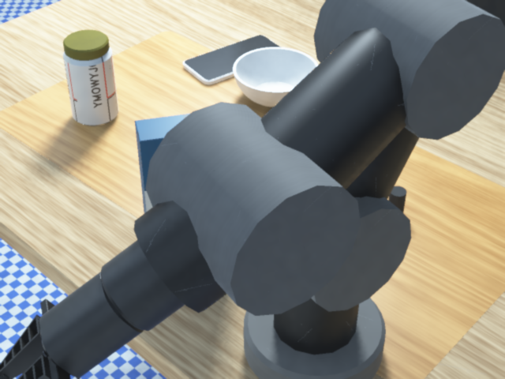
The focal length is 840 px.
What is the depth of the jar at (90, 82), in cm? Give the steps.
Real size: about 12.3 cm
Edges: (84, 30), (96, 126)
Size in the image = sqrt((96 - 84)^2 + (126 - 30)^2) = 97 px
Distance = focal length * real size / size in the image = 840 * 12.3 / 97 = 106.5 cm
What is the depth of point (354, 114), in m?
0.572
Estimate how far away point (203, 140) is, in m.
0.550
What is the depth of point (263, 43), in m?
1.254
